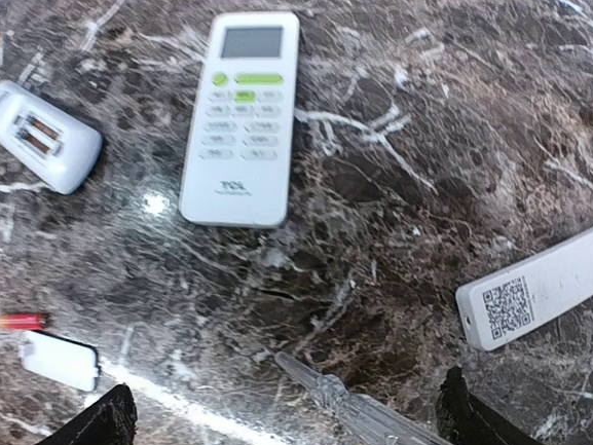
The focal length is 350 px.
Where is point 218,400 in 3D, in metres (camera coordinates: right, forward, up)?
(-0.041, 0.169, -0.095)

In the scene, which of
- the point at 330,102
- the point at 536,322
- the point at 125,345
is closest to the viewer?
the point at 536,322

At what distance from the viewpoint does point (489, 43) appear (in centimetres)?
20.9

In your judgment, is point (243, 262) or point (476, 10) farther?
point (476, 10)

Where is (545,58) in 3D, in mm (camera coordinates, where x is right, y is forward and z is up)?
(195, 207, 128)

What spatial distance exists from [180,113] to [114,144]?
0.047 m

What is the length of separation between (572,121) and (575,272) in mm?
118

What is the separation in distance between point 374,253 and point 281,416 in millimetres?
101

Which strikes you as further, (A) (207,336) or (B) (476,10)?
(B) (476,10)

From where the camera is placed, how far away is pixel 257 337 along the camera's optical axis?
17.6 cm

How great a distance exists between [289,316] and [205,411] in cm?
7.2

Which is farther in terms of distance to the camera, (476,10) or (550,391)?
(476,10)

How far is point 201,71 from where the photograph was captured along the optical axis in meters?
0.190

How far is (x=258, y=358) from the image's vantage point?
6.84 inches

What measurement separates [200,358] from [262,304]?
0.045 m

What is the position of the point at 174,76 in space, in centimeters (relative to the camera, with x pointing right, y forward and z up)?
(-7.9, 20.8, 9.6)

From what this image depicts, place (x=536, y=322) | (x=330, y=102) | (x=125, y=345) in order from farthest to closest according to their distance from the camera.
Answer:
1. (x=330, y=102)
2. (x=125, y=345)
3. (x=536, y=322)

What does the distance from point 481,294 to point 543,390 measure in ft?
0.296

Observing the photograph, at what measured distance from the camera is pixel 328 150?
0.639ft

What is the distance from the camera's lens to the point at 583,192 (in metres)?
0.186

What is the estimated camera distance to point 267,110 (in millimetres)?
182

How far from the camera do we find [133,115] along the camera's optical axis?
0.667 feet

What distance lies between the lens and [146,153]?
19.8cm
